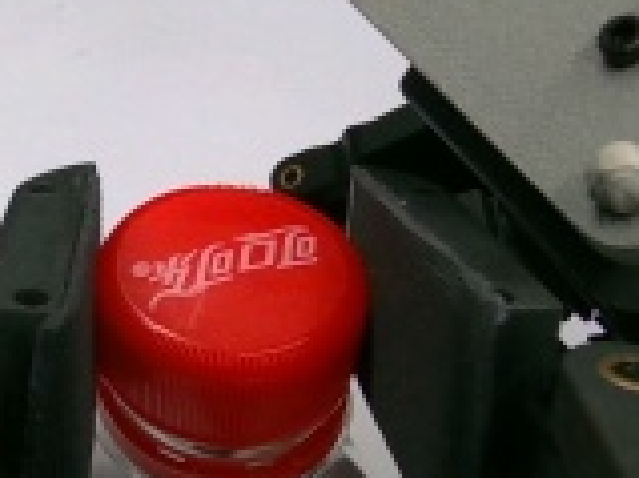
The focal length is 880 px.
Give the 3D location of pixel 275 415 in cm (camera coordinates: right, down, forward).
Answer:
(-0.5, 1.8, 9.1)

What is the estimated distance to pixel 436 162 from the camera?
0.159 meters

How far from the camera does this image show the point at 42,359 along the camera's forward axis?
7.5cm

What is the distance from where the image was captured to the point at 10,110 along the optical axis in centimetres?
43.5

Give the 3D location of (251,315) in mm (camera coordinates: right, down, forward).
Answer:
(-7, 8, 92)

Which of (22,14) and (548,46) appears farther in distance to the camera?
(22,14)

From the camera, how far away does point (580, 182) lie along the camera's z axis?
0.267 feet

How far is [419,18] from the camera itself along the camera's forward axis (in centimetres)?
9.6

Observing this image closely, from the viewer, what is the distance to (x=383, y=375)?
100 millimetres

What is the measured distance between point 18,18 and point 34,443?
1.534 ft

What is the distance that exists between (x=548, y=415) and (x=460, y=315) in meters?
0.011

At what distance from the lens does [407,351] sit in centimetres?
9.4

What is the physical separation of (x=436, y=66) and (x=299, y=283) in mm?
27

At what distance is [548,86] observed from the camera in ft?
0.280

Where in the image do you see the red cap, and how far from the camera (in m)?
[231,303], 0.093 m

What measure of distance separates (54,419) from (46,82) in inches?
16.17

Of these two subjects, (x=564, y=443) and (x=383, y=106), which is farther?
(x=383, y=106)
